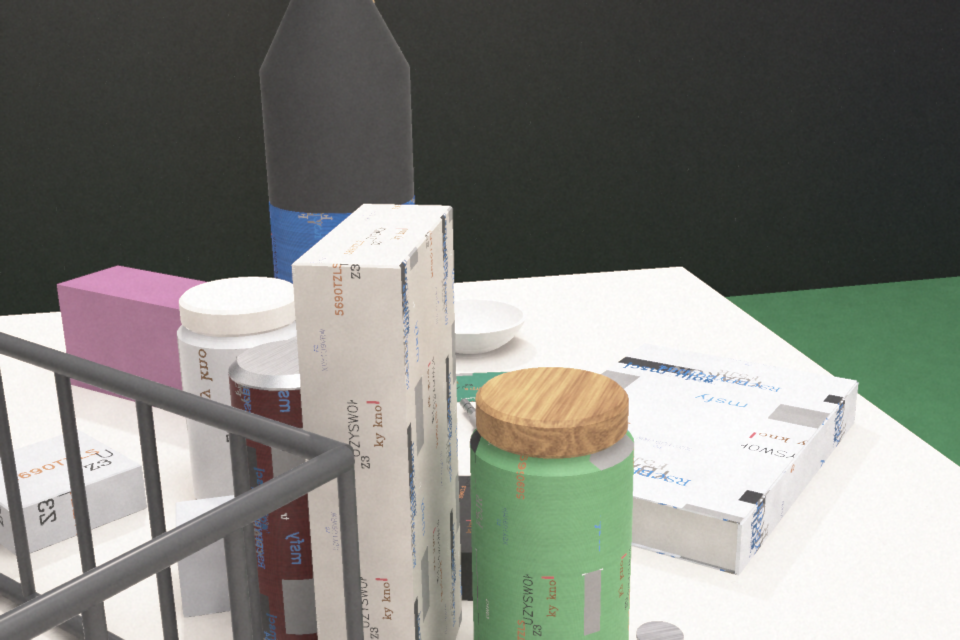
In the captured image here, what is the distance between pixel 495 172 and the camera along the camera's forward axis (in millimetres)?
3243

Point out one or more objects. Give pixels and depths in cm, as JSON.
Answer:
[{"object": "box", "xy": [52, 491], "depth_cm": 60.5}, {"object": "bowl", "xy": [485, 320], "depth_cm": 92.1}]

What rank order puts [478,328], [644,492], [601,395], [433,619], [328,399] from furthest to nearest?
[478,328], [644,492], [433,619], [601,395], [328,399]

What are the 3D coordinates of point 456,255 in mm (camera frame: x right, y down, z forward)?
(-68, -187, 3293)

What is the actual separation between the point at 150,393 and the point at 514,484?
5.60 inches

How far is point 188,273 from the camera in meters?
3.132

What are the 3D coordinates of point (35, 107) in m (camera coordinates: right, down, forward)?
(-1.139, -0.544, 2.913)

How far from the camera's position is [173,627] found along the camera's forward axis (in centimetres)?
47.3

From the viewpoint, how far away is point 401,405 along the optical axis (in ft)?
1.310

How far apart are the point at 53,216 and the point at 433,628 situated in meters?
2.800

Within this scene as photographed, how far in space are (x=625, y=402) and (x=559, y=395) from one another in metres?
0.025

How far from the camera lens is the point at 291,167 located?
0.651 metres

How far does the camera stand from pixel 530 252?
3342mm

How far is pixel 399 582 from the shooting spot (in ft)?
1.385

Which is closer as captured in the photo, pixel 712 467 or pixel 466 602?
pixel 466 602

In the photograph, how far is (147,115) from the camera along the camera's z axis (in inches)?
117.36

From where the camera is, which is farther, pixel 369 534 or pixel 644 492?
pixel 644 492

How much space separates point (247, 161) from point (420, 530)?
276.0 centimetres
